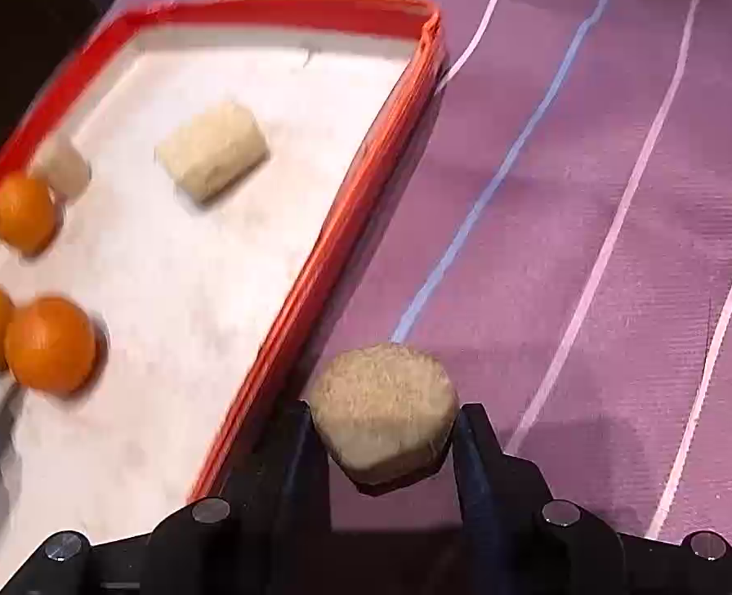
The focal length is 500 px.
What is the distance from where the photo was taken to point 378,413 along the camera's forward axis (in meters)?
0.107

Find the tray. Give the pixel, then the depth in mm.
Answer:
[364,187], 134 mm

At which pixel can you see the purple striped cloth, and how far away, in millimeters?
[675, 130], 142 millimeters

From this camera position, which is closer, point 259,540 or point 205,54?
point 259,540

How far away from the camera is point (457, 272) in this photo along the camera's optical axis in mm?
144

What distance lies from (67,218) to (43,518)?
0.135 m

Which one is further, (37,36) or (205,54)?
(37,36)

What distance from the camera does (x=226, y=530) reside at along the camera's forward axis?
76mm

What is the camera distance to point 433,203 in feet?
0.513

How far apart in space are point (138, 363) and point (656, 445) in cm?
16.1

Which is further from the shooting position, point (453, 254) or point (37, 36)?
point (37, 36)

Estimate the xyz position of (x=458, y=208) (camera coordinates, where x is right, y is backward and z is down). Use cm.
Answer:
(2.9, -15.3, -2.8)

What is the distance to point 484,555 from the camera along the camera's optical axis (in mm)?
78

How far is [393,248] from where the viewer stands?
0.153 metres

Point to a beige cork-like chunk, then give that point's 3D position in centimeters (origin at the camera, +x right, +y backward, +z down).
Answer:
[385,413], at (0.4, -10.7, 2.5)

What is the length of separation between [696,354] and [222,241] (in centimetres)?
15.6

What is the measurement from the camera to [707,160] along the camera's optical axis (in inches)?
5.32

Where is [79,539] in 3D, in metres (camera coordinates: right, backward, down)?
(-0.050, -0.070, 0.042)

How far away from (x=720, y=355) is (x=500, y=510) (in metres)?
0.084

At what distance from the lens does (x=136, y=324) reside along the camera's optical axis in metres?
0.166
